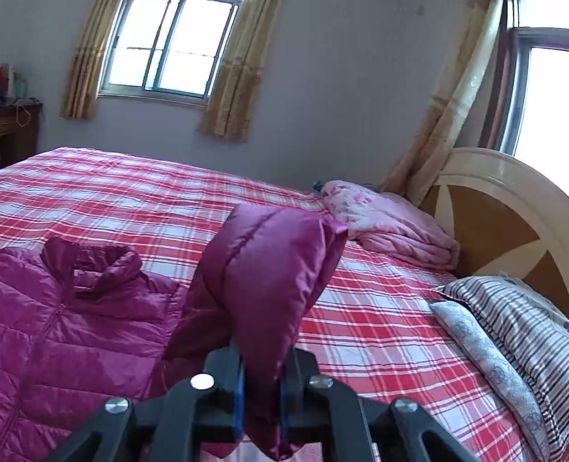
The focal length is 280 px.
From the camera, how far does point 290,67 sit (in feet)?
6.165

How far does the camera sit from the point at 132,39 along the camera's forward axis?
1.650m

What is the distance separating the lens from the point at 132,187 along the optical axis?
80.0 cm

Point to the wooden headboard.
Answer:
(517, 219)

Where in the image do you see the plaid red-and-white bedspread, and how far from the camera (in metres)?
[381,323], 0.529 metres

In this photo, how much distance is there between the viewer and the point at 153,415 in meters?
0.060

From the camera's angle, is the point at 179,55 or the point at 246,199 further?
the point at 179,55

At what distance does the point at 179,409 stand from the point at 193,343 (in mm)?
64

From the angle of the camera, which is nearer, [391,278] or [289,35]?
[391,278]

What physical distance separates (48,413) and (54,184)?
2.582ft

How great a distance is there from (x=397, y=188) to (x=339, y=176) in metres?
0.859

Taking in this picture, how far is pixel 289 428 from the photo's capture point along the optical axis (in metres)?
0.061

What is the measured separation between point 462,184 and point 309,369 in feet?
4.170

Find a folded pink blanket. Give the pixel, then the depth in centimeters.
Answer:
(390, 224), 94.1 centimeters

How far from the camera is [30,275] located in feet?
0.922

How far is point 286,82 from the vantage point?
1.916m

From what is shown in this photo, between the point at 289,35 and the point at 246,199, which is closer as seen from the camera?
the point at 246,199

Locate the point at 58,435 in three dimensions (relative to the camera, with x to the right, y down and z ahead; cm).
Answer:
(-20.2, 18.3, 13.8)

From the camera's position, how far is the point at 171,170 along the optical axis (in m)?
1.125

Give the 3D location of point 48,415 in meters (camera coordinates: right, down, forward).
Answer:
(-0.224, 0.173, 0.150)
